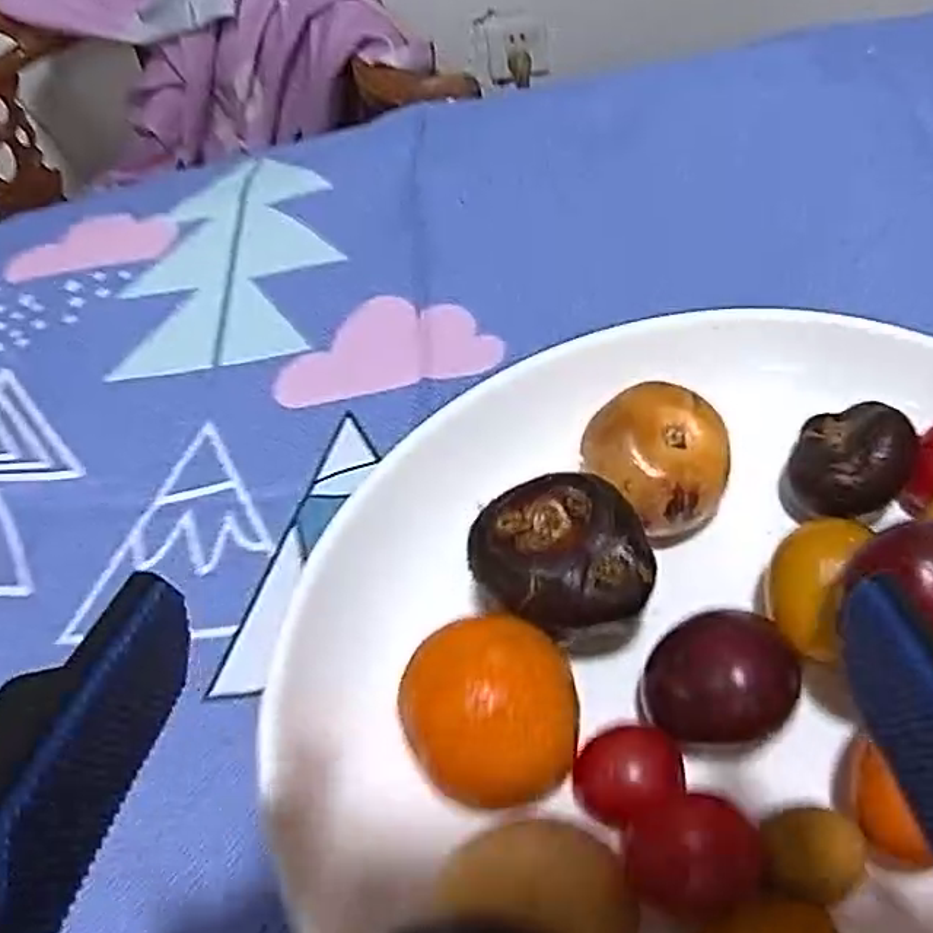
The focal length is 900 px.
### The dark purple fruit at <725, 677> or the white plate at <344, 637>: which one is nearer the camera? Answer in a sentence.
Between the dark purple fruit at <725, 677> and the white plate at <344, 637>, the one more in the foreground is the dark purple fruit.

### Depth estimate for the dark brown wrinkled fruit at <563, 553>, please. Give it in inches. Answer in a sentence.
From the viewpoint of this photo, the dark brown wrinkled fruit at <563, 553> is 8.4in away.

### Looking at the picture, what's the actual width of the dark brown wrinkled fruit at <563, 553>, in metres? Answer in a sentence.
The true width of the dark brown wrinkled fruit at <563, 553> is 0.044m.

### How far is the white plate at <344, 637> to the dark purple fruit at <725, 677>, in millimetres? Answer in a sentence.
In the real scene, the white plate at <344, 637> and the dark purple fruit at <725, 677> are separated by 99mm, point to point.

